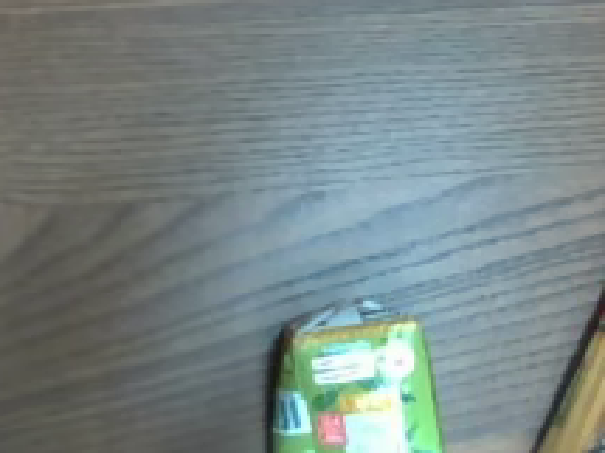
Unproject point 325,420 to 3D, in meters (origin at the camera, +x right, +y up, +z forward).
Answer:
(0.010, -0.079, 0.381)

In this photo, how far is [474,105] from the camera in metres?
0.432

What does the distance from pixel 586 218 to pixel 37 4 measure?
275 millimetres

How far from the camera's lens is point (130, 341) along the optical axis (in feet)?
1.355

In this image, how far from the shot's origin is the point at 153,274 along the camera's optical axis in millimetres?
416

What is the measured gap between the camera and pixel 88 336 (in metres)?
0.412

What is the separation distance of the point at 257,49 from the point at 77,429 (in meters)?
0.186

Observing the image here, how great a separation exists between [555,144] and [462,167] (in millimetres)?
48

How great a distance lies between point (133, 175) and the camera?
0.419m

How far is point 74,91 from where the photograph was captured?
42.1 centimetres

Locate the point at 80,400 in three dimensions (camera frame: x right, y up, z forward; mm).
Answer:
(-94, -74, 409)

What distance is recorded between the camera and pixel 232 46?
42.7 cm

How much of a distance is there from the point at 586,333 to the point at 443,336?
7.0 cm

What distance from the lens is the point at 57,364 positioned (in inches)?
16.15

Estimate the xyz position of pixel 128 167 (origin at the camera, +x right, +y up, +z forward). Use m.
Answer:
(-0.077, 0.027, 0.419)

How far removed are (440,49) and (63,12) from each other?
0.176 meters

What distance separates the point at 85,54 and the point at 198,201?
84mm

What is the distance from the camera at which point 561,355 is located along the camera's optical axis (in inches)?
16.72
